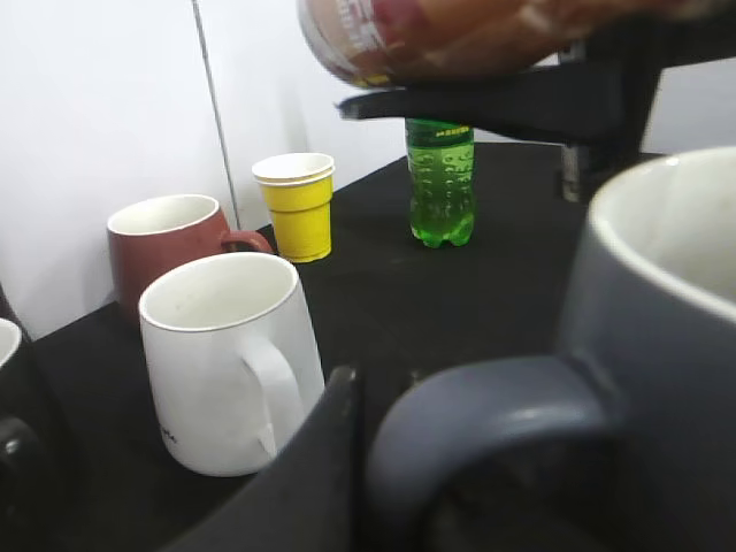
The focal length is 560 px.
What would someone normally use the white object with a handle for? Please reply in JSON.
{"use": "holding and drinking beverages such as coffee or tea"}
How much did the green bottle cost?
I can't tell its price from the photo.
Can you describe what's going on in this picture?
Several mugs, a yellow cup with a white interior and a green bottle stand on a black surface near white walls, while dark gripper parts and a brownish container with a label appear in the foreground.
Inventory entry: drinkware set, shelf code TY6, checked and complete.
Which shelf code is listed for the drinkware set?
Shelf code TY6
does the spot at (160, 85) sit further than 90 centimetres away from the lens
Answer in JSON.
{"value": false}
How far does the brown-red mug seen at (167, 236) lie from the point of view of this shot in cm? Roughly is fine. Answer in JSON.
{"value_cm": 38}
